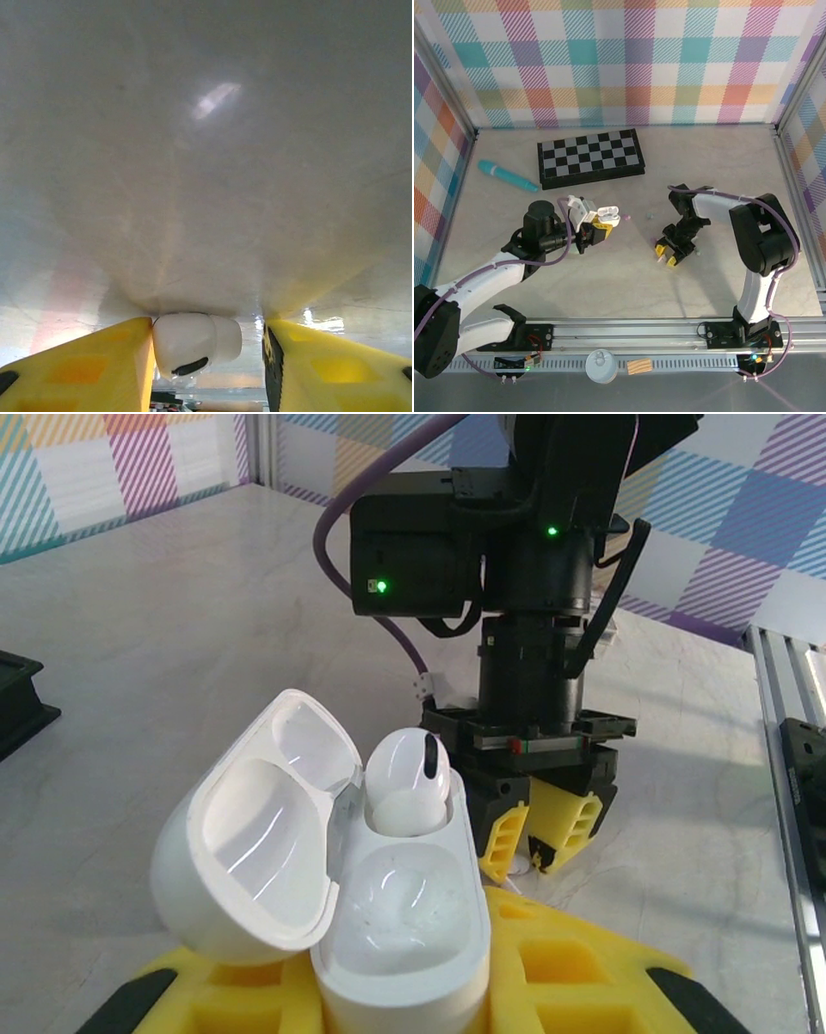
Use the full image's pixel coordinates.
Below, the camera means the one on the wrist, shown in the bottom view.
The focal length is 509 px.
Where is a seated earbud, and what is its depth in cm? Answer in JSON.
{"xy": [410, 786], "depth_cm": 8.0}
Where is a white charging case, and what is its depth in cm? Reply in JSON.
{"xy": [403, 924], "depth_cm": 6.1}
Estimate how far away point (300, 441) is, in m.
0.758
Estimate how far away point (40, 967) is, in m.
0.231
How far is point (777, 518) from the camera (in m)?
0.571
